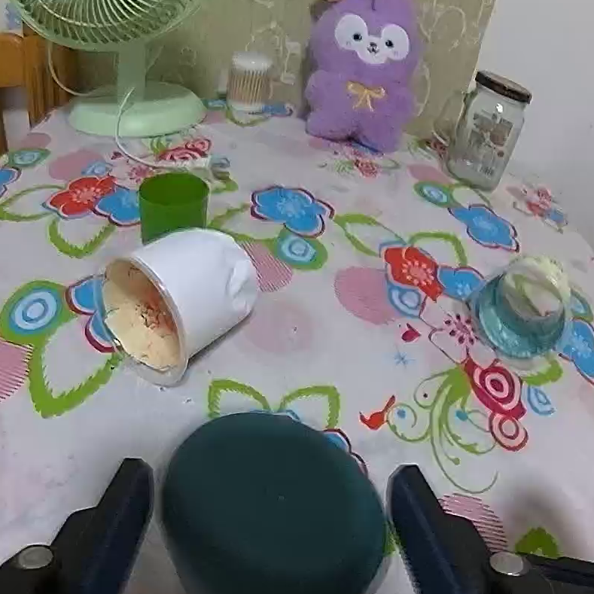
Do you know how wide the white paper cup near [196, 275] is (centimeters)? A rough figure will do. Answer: 6 cm.
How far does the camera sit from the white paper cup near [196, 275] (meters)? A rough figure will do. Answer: 0.23 m.
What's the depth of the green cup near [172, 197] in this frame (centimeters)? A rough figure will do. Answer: 34 cm.
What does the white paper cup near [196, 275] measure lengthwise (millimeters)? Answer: 95 mm.
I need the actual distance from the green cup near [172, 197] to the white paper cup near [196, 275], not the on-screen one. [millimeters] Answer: 139 mm.
